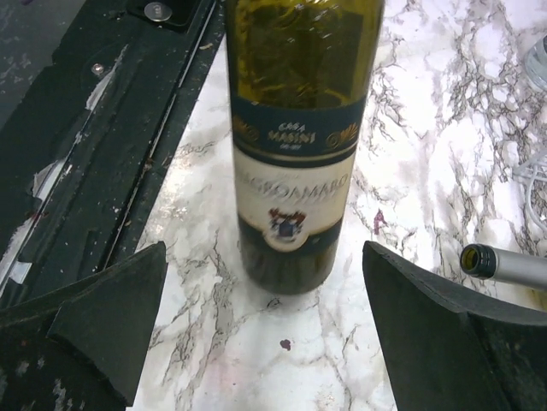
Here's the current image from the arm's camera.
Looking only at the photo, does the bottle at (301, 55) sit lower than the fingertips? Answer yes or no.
no

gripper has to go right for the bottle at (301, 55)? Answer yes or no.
yes

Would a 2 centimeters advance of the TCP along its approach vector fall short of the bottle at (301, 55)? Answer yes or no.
yes

